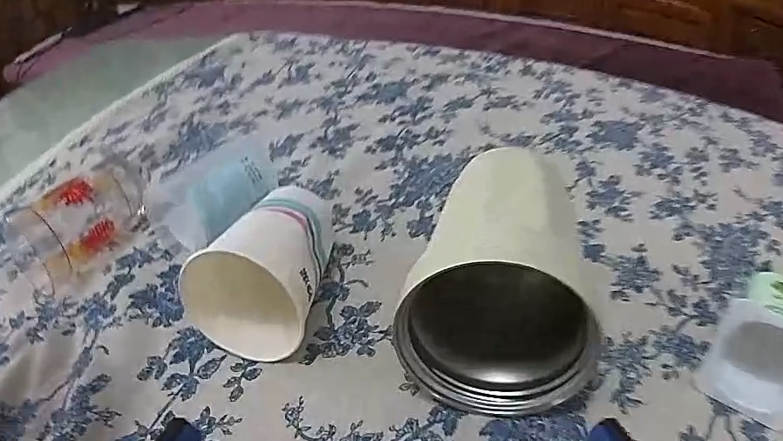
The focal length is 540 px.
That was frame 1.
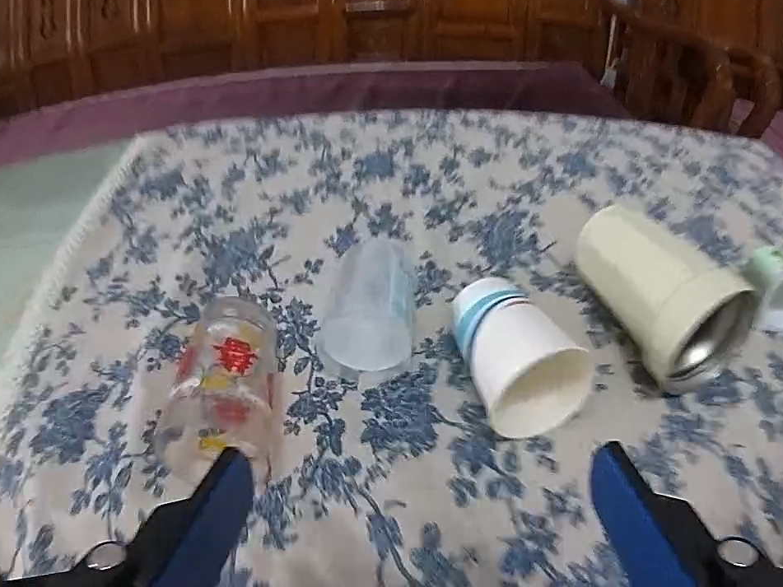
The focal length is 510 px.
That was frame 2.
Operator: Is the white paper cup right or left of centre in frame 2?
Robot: Right.
